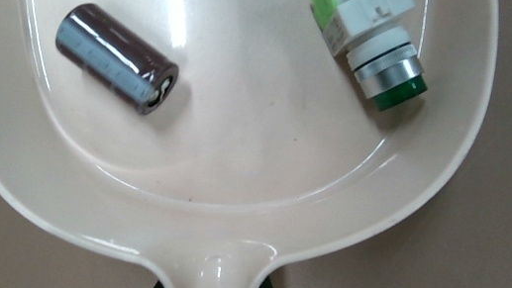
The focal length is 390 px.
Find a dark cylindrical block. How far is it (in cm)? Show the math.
Location: (116, 56)
Edge pixels: (66, 17), (166, 95)
Size in the image = √((166 - 66)² + (95 - 17)²) = 127 px
Physical size ≈ 6.2 cm
Distance from the camera = focal length · physical size / size in the image = 390 · 6.2 / 127 = 19.0 cm
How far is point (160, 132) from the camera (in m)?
0.200
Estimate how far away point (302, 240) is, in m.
0.147
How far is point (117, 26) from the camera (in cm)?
19.4
